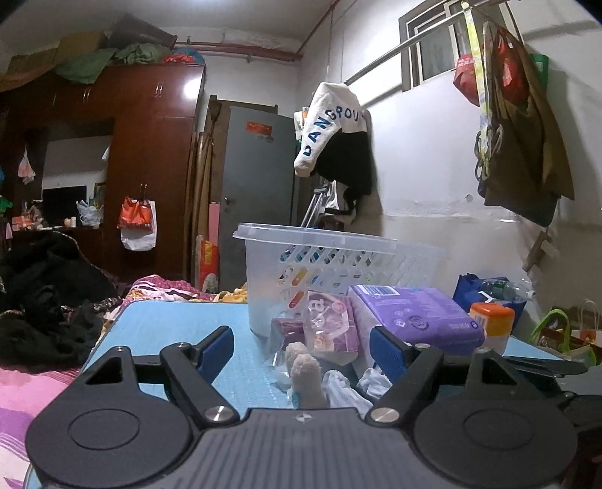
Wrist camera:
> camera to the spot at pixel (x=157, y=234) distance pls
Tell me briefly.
The spot at pixel (x=157, y=234) lies at roughly 220.2 cm from the camera.
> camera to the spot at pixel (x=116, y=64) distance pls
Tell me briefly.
The spot at pixel (x=116, y=64) lies at roughly 169.5 cm from the camera.
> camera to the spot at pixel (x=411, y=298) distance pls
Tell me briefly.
The spot at pixel (x=411, y=298) lies at roughly 25.4 cm from the camera.
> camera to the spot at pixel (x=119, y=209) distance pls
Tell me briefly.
The spot at pixel (x=119, y=209) lies at roughly 204.4 cm from the camera.
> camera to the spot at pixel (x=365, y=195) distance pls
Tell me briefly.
The spot at pixel (x=365, y=195) lies at roughly 156.8 cm from the camera.
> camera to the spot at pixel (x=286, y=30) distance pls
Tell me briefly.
The spot at pixel (x=286, y=30) lies at roughly 231.1 cm from the camera.
